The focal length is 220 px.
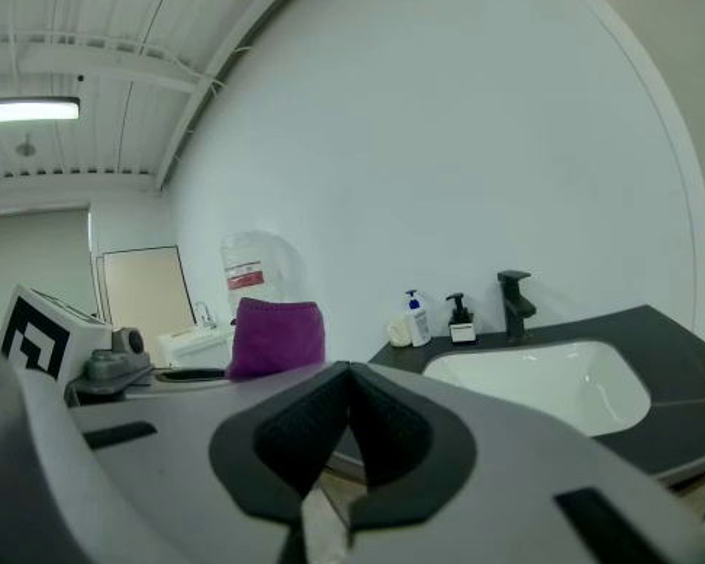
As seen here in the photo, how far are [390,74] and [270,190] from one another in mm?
783

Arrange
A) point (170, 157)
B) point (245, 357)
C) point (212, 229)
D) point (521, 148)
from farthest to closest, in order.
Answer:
point (170, 157), point (212, 229), point (521, 148), point (245, 357)

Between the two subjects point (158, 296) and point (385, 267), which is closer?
point (385, 267)

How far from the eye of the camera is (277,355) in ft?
0.449

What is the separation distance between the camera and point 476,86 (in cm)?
45.4

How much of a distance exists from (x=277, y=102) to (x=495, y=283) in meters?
1.296

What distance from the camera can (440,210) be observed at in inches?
24.39

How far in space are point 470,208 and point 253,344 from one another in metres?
0.646

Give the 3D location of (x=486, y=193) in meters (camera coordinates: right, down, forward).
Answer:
(0.382, -0.241, 0.534)

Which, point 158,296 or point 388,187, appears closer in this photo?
point 388,187

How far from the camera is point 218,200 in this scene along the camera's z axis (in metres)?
1.409

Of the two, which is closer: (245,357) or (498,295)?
(245,357)

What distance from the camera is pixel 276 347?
0.449ft

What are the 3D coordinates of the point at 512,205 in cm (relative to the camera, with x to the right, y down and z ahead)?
(44.2, -19.9, 50.2)

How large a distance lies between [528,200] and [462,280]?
296 millimetres

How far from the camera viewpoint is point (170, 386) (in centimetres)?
9.7

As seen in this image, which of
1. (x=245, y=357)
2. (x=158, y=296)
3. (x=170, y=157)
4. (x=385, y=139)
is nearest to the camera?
(x=245, y=357)

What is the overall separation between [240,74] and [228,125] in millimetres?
405

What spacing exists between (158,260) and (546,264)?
3407 millimetres

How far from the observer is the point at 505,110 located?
43.6 cm

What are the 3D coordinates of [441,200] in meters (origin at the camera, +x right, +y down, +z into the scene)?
(0.273, -0.241, 0.610)

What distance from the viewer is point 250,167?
1.114m

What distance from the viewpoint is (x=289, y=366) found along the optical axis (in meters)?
0.139
